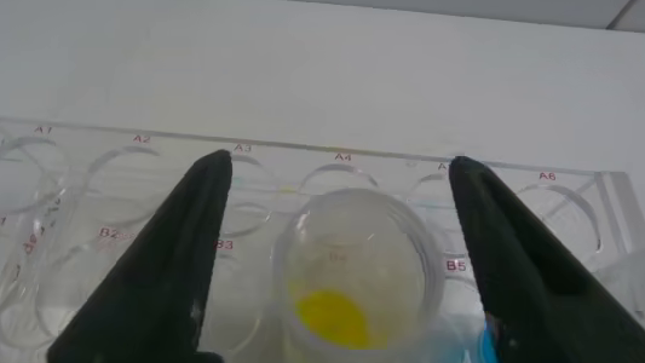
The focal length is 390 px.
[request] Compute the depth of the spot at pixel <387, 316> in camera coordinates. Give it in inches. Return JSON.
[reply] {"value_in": 5.2}
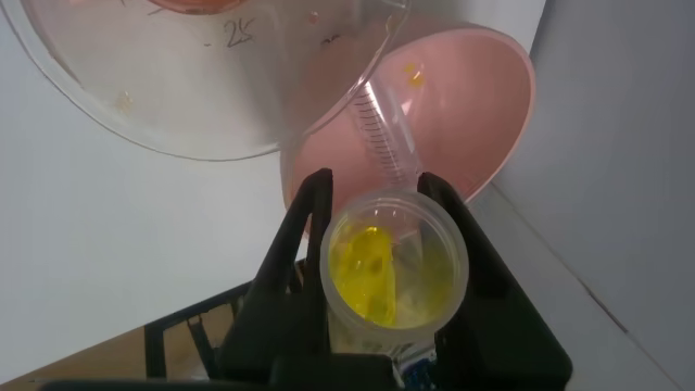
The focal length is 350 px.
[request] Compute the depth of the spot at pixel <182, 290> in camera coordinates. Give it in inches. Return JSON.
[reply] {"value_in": 12.6}
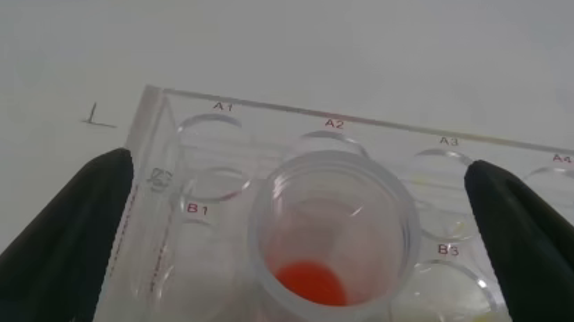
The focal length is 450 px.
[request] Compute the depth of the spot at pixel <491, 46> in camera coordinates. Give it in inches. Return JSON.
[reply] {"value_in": 10.3}
